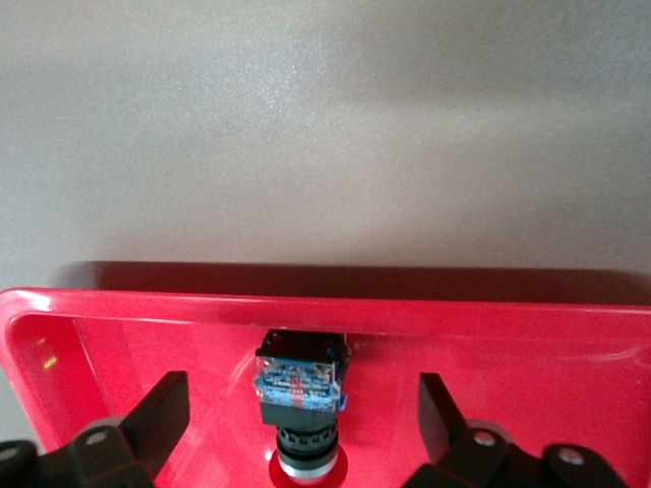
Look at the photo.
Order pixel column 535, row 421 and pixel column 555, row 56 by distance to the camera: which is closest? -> pixel column 555, row 56
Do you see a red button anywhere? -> yes
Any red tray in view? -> yes
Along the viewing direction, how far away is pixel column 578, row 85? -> approximately 0.124 m
